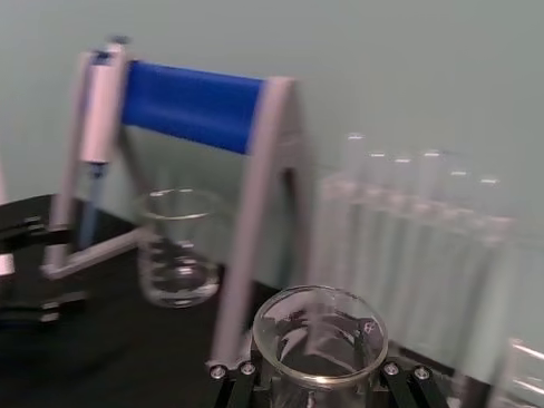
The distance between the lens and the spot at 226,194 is 0.58 metres.
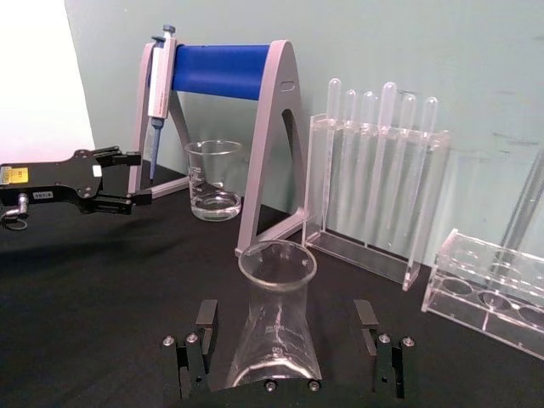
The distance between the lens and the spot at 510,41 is 0.32 metres.
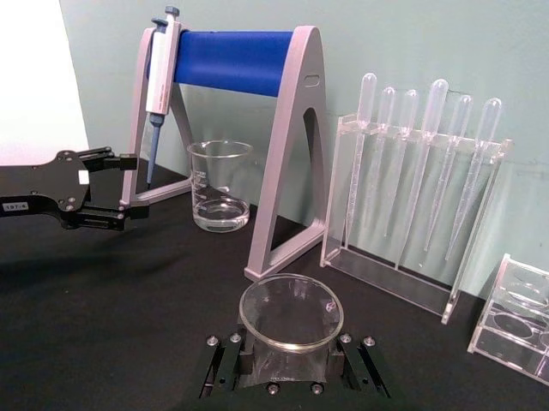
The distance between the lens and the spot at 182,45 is 0.45 metres.
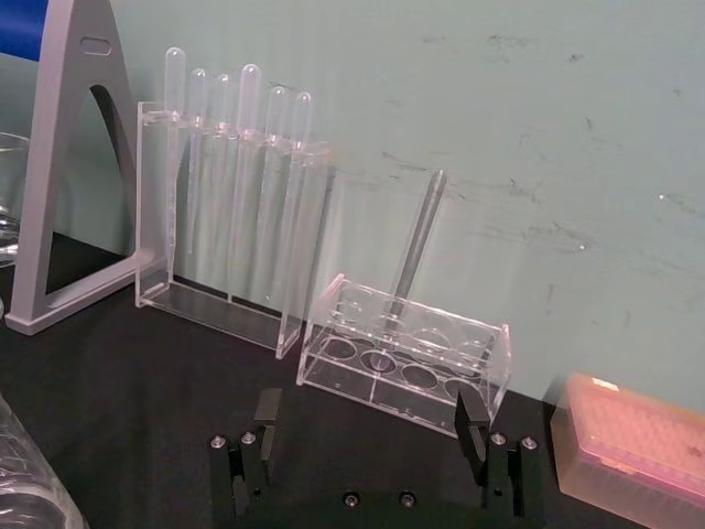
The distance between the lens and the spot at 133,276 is 0.44 metres.
